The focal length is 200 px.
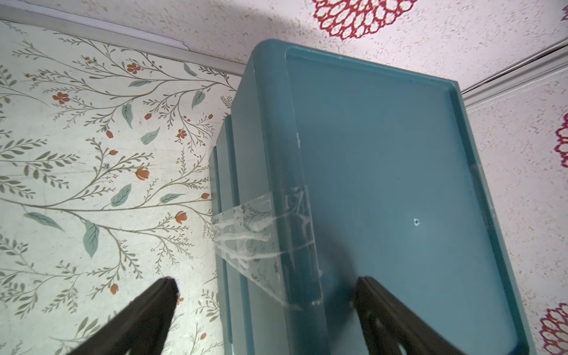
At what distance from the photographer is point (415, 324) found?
6.3 cm

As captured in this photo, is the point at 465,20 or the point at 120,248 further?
the point at 465,20

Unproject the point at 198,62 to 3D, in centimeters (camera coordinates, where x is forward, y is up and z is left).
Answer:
(33.4, 17.9, 11.9)

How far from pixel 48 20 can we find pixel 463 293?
50.7cm

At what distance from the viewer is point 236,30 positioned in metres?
0.326

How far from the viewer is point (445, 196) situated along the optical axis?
13.7 centimetres

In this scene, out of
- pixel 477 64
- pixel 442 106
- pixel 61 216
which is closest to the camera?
pixel 442 106

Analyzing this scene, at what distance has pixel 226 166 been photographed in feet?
0.586

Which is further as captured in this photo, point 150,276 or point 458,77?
point 458,77

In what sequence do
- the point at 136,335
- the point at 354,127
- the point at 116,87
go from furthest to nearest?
the point at 116,87 → the point at 354,127 → the point at 136,335

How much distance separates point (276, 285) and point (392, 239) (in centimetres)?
7.0

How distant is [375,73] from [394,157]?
54 mm

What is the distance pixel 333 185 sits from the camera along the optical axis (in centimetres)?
10.1

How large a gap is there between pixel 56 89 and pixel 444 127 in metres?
0.417

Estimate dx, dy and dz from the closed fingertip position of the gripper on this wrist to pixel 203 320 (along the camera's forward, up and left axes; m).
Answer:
(0.163, -0.126, 0.086)

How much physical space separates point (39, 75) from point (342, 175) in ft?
1.212

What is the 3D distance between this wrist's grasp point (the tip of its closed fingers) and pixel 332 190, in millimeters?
54

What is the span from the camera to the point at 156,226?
0.849 ft

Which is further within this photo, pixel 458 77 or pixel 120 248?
pixel 458 77

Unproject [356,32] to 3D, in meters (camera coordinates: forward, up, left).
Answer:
(0.345, 0.233, -0.151)

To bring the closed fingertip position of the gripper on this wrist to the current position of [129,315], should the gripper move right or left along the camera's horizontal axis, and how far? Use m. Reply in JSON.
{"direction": "left", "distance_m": 0.049}

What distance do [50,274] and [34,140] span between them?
144mm

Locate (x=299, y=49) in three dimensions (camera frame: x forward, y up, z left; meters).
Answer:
(0.106, 0.063, -0.016)

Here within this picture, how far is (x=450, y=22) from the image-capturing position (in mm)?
340

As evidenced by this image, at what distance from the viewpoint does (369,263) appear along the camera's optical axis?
0.100 meters

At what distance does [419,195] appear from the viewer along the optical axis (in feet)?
0.416

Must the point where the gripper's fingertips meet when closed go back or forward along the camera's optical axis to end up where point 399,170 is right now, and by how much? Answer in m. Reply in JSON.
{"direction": "forward", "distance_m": 0.028}
